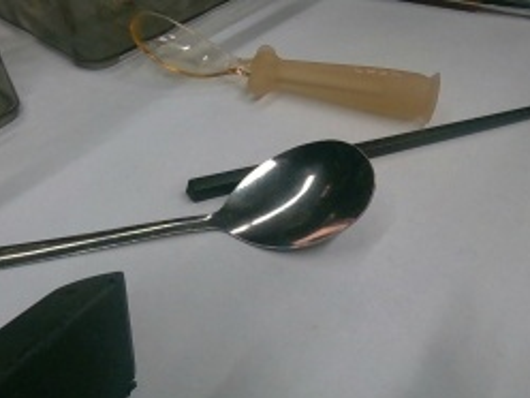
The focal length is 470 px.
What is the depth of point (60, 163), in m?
0.16
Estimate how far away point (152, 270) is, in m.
0.14
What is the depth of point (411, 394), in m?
0.13
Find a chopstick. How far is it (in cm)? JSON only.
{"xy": [208, 187], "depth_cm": 16.0}
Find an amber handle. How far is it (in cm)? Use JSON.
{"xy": [394, 93], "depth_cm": 19.3}
